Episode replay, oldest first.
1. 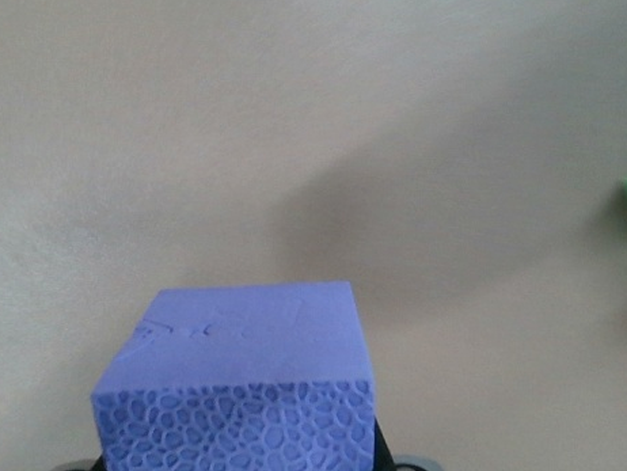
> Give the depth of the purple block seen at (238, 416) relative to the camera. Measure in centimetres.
About 10.9 cm from the camera.
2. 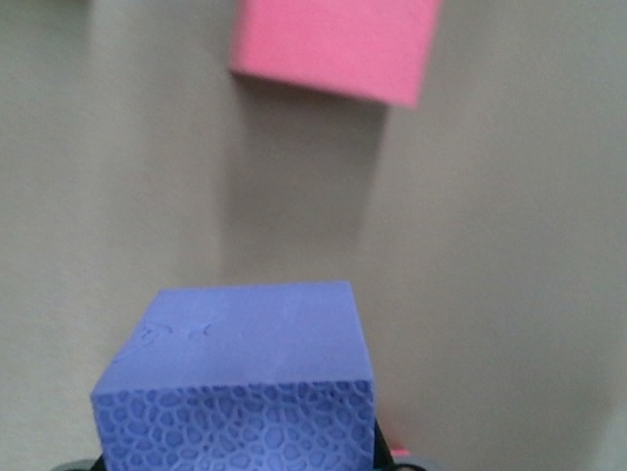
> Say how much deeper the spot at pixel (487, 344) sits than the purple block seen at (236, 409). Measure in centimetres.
Looks like 17.3 cm.
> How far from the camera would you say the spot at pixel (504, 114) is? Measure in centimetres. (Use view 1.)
The depth is 21.4 cm.
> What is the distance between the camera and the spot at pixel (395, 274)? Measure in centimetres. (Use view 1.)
About 23.0 cm from the camera.
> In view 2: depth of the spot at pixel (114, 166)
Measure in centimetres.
The depth is 21.4 cm.
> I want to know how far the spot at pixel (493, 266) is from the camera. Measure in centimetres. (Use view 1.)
The camera is 23.0 cm from the spot at pixel (493, 266).
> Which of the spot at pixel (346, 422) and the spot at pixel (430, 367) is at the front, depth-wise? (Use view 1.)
The spot at pixel (346, 422) is the nearer one.
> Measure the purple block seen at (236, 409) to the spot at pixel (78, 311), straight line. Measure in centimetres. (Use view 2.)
Around 14.9 cm, point to point.
